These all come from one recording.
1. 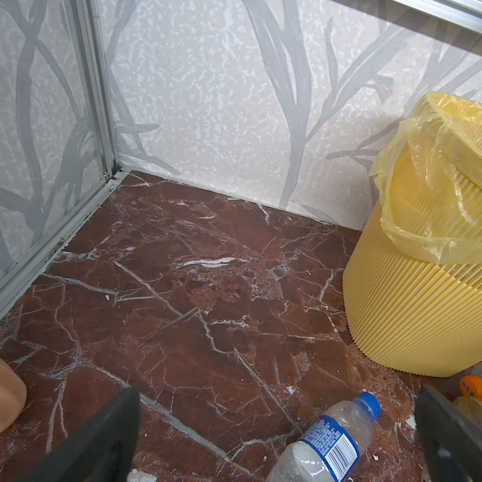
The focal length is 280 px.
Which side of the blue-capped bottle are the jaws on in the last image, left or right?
left
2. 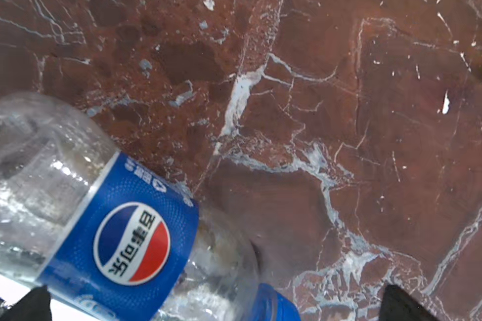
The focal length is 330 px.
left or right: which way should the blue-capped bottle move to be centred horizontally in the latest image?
right
